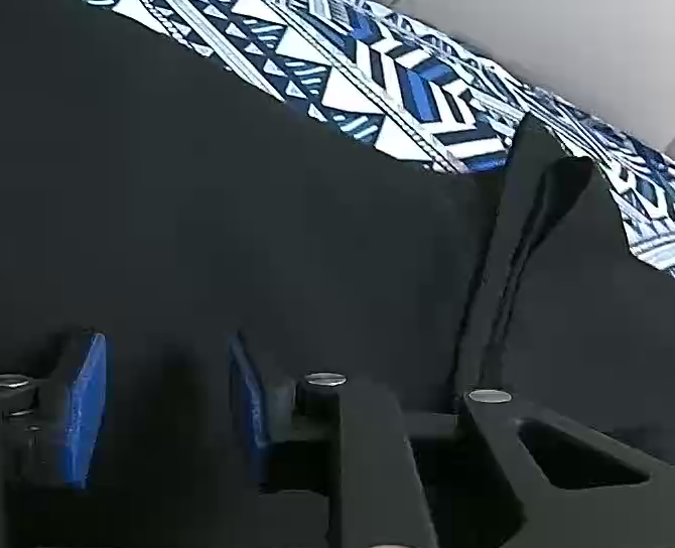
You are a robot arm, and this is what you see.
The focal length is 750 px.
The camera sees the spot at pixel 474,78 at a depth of 0.451 m.
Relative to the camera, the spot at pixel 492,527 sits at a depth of 0.081 m.
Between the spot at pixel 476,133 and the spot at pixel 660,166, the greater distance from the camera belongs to the spot at pixel 660,166.
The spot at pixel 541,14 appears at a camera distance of 0.513 m.
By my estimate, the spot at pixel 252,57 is 0.319 m from the camera.
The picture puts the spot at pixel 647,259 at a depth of 0.383 m.
